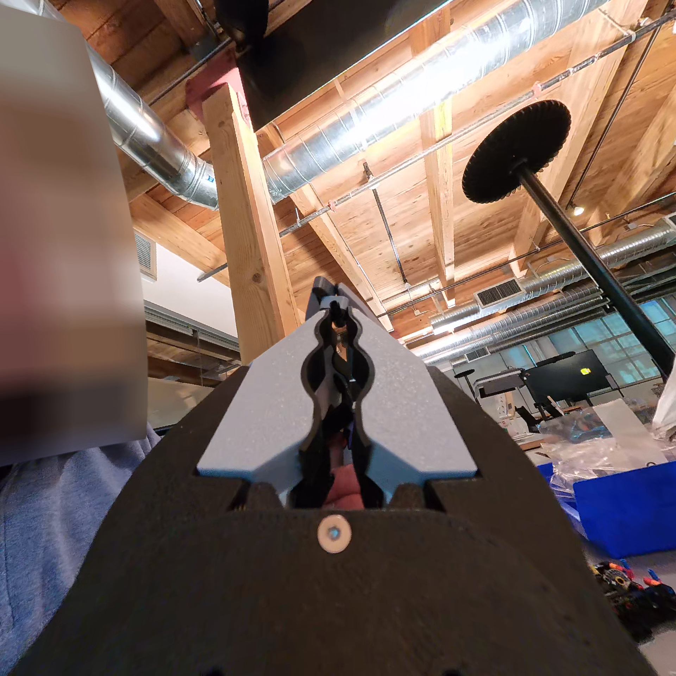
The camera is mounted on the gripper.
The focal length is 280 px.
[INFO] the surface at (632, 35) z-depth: 180 cm.
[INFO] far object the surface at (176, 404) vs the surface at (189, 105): The surface at (176, 404).
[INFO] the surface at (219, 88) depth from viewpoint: 155 cm.
